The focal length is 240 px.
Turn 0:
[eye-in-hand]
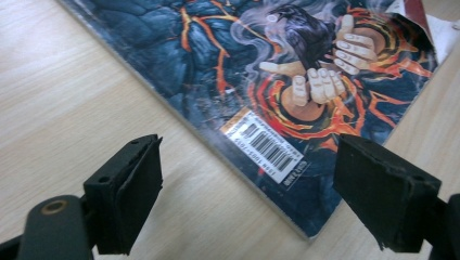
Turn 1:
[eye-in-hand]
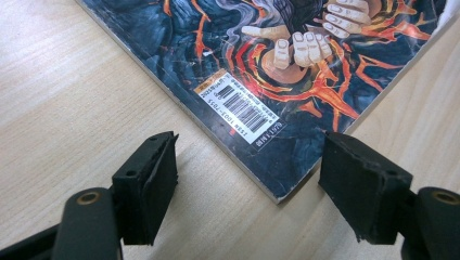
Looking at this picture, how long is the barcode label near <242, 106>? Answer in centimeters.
About 4.0cm, I think.

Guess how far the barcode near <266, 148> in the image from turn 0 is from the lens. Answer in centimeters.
The camera is 12.2cm from the barcode near <266, 148> in the image from turn 0.

